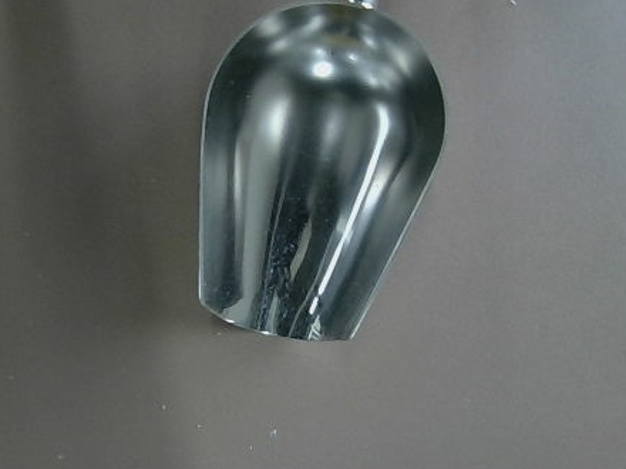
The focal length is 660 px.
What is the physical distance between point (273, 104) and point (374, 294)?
3.97 inches

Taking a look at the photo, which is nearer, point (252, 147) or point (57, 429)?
point (252, 147)

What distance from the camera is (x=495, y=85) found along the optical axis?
307 mm

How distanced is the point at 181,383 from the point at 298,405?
0.056 m

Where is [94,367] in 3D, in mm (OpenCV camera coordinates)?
(-102, 62, 302)

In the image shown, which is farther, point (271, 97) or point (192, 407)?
point (192, 407)

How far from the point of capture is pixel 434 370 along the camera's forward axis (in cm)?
31.3

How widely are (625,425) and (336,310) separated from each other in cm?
15.4

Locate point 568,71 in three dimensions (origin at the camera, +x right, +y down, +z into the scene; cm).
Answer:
(11.7, -7.5, 30.9)

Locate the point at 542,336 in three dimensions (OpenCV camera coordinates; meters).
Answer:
(0.108, 0.048, 0.316)

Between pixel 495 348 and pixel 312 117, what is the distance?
0.140 metres

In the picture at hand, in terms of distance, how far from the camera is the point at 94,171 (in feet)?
0.973

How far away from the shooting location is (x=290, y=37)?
26.2cm

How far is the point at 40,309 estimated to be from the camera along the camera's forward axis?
298 millimetres

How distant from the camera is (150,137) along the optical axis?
29.8 centimetres

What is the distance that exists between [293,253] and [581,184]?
139mm

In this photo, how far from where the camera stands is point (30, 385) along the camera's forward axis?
300 millimetres

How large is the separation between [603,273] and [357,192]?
0.419ft

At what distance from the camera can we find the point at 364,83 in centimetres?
27.4

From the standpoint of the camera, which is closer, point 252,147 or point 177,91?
point 252,147

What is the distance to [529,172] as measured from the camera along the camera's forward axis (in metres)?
0.311
